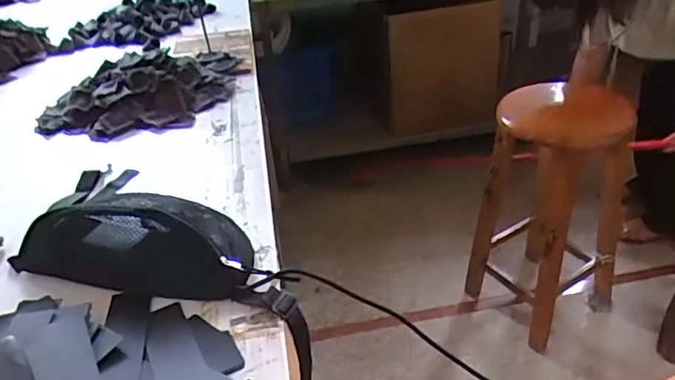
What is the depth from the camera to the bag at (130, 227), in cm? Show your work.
Opposite edges: (34, 220), (253, 265)
True size across the view ≈ 26.5 cm
Size in pixels = √((253 - 34)² + (265 - 220)²) = 224 px
Focal length ≈ 540 px
Distance = focal length × true size / size in pixels = 540 × 26.5 / 224 = 63.9 cm
